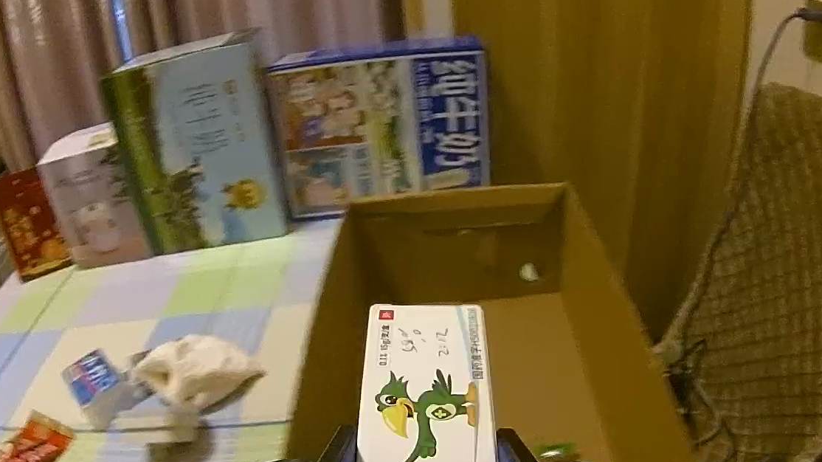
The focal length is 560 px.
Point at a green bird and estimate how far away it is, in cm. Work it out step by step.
Position in the image: (437, 405)
Endpoints: (387, 425), (474, 386)
Apparent span = √((474 - 387)² + (425 - 386)²) = 95 px
Actual span ≈ 2.6 cm
Depth = focal length × actual span / apparent span = 560 × 2.6 / 95 = 15.3 cm
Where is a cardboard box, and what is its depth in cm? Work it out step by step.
Position in the image: (388, 119)
Endpoints: (278, 139), (487, 111)
Apparent span = √((487 - 278)² + (139 - 111)²) = 211 px
Actual span ≈ 27.6 cm
Depth = focal length × actual span / apparent span = 560 × 27.6 / 211 = 73.3 cm
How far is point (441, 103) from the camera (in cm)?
67.1
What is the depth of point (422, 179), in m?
0.734
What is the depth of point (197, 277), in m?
0.678
